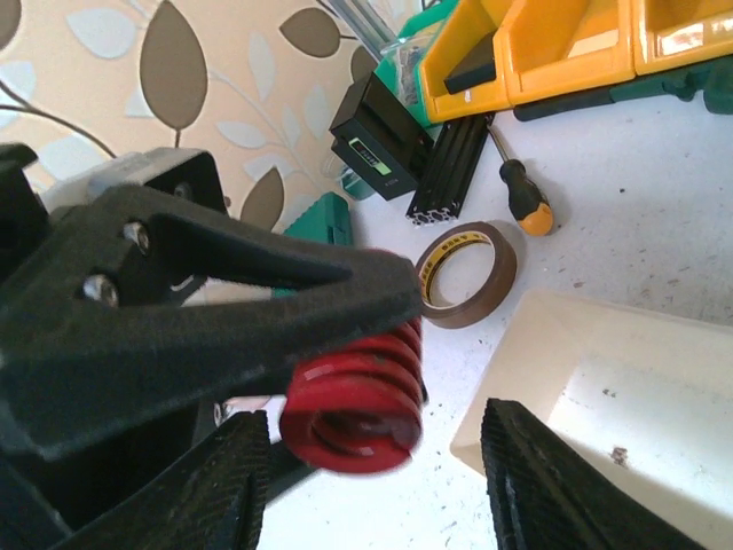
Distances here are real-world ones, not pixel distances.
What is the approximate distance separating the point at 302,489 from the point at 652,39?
47.0cm

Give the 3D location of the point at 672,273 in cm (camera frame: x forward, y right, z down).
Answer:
(27.8, 19.6, 0.0)

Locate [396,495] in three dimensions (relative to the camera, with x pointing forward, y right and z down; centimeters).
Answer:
(32.8, 2.5, 16.5)

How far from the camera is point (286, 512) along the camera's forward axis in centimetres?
40.2

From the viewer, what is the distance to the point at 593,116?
0.398 meters

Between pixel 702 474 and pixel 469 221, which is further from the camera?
pixel 469 221

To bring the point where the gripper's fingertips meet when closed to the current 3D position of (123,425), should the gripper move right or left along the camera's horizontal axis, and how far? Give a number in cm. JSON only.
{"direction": "left", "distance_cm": 4.4}

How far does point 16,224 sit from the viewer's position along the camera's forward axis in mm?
94

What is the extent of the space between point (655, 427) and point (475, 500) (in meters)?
0.117

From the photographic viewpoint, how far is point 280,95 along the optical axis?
0.638 m

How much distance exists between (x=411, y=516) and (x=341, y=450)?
25.1 cm

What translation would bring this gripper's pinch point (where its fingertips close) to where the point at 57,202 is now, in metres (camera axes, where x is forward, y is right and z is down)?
(0.031, -0.089, -0.053)

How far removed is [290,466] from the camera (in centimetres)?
11.8

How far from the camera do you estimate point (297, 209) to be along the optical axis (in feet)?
2.211

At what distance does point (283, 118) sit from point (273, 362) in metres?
0.616

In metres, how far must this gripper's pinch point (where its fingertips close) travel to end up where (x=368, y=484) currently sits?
0.291

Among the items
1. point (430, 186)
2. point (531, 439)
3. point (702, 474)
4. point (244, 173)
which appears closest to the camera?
point (531, 439)

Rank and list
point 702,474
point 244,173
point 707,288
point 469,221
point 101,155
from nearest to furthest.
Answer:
point 702,474, point 707,288, point 469,221, point 101,155, point 244,173

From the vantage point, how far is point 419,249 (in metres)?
0.472

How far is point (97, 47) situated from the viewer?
504 mm

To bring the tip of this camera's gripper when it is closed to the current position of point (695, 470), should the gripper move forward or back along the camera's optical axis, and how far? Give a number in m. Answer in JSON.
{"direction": "forward", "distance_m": 0.123}

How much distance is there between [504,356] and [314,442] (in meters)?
0.184

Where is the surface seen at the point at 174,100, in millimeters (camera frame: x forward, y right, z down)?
(558, -238, -218)

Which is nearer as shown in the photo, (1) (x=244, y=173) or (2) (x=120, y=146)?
(2) (x=120, y=146)

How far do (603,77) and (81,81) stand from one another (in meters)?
0.540

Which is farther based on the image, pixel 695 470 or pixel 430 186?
pixel 430 186

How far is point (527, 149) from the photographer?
435 mm
